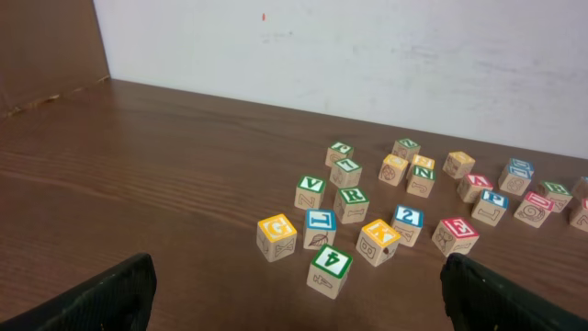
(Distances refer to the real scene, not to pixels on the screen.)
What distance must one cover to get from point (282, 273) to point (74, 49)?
23.37 inches

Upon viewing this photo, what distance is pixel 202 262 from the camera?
11.20 inches

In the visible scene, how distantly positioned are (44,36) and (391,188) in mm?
628

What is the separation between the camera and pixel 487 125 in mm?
571

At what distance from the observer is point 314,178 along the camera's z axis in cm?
36.8

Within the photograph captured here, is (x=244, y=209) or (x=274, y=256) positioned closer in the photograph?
(x=274, y=256)

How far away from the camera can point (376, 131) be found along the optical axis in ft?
1.873

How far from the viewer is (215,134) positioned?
0.498 metres

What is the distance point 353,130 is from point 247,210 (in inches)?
11.68

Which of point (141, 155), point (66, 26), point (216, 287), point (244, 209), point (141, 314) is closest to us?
point (141, 314)

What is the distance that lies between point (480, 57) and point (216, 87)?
504mm

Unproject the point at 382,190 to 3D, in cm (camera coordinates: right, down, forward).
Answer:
(12.0, 3.5, 41.4)

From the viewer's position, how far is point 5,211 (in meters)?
0.312

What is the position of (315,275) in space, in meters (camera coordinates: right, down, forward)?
(0.017, 0.097, 0.265)

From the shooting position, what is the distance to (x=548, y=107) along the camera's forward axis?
0.536 meters

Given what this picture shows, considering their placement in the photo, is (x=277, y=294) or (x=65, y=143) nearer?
(x=277, y=294)

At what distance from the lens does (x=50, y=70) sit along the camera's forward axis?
0.526m

